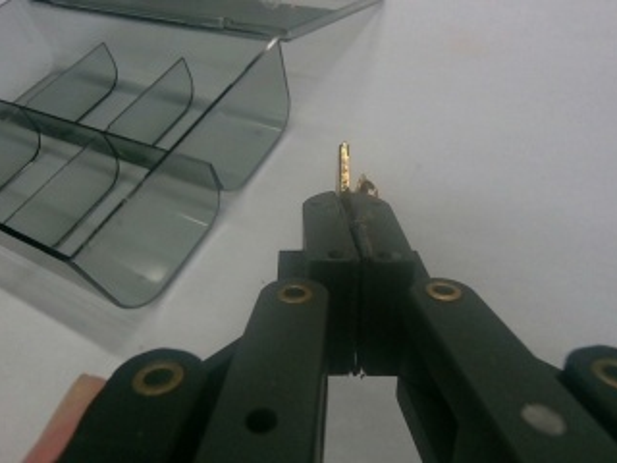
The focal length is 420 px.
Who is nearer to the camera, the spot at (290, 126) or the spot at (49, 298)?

Looks like the spot at (49, 298).

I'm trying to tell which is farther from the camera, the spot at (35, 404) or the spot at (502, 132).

The spot at (502, 132), it's more distant.

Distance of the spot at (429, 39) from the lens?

The spot at (429, 39) sits about 9.4 in away.

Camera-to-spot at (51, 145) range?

8.6 in from the camera.

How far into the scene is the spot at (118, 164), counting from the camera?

The spot at (118, 164) sits about 7.7 in away.

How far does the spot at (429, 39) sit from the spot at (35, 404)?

Roughly 10.0 in in a straight line.

